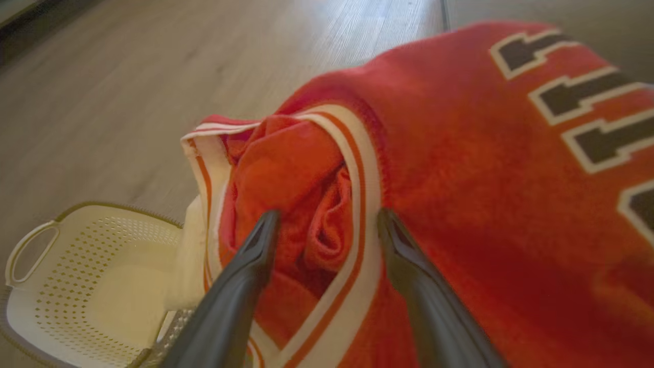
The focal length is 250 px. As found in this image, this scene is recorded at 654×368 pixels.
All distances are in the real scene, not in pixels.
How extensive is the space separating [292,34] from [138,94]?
57.0 centimetres

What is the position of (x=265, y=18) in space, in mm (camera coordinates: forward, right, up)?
(975, -232, 621)

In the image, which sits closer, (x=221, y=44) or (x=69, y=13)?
(x=221, y=44)

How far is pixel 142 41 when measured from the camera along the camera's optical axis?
100.5cm

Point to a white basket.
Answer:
(77,266)

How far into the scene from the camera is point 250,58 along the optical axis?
0.86m

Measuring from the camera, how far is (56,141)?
769 mm

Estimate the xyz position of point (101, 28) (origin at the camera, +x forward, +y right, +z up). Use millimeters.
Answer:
(1106, -1038, 686)

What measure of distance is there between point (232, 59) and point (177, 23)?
433mm

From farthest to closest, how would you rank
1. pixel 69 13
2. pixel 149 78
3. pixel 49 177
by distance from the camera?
pixel 69 13, pixel 149 78, pixel 49 177

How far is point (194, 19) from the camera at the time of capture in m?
1.04

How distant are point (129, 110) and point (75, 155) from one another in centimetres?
20.4

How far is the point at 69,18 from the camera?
3.969 feet

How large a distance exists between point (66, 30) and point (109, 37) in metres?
0.34

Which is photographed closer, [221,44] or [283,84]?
[283,84]

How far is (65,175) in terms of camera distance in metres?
0.68

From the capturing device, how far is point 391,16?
905 millimetres

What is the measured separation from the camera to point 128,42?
3.336 ft
